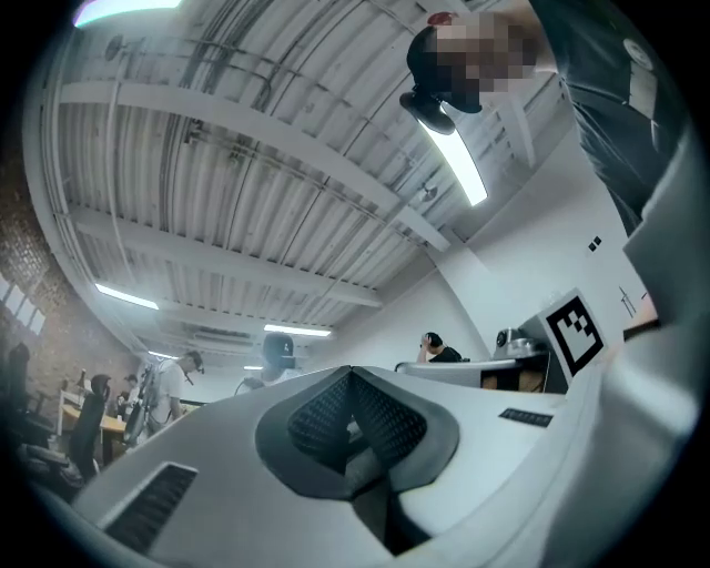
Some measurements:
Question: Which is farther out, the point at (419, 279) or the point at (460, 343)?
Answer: The point at (419, 279)

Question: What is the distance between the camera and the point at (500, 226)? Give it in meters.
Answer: 1.85m

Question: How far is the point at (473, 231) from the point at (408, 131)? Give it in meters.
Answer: 1.70m

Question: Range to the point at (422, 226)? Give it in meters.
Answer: 1.87m

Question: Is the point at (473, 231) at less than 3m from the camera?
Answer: Yep

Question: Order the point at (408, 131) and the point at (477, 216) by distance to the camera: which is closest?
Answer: The point at (408, 131)

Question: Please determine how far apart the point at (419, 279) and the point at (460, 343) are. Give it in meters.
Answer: 1.20m

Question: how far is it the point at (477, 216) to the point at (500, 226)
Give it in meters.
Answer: 0.38m

